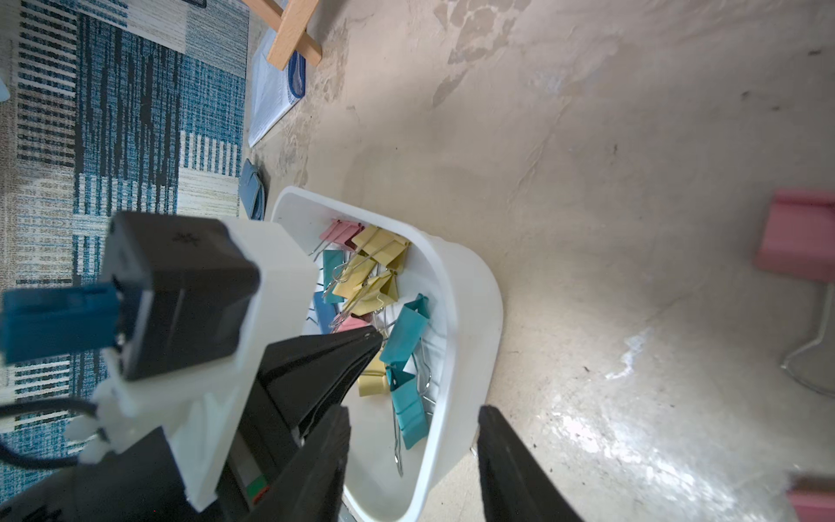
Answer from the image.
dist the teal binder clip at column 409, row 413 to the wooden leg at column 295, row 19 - 36 centimetres
